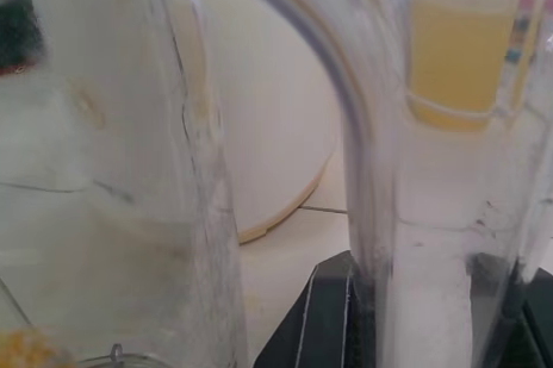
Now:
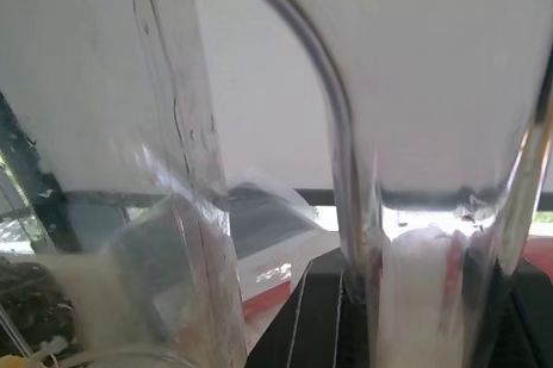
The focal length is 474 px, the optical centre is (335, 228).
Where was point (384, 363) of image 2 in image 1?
moved
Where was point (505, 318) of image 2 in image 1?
on the gripper
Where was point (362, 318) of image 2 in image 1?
on the gripper
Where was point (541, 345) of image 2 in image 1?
on the gripper
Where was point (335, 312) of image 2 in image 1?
on the gripper
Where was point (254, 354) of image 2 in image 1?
on the gripper
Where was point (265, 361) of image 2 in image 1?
on the gripper
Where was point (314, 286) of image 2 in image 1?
on the gripper
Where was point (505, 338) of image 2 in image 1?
on the gripper
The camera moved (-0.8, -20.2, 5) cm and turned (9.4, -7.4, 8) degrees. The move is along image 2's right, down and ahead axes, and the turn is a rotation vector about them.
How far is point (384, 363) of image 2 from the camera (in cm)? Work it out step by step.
Match in image 1: it moved, so can't triangulate
Estimated depth ≈ 7.6 cm
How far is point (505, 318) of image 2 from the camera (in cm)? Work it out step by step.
Match in image 1: it moves with the camera, so can't triangulate
Estimated depth ≈ 7.0 cm
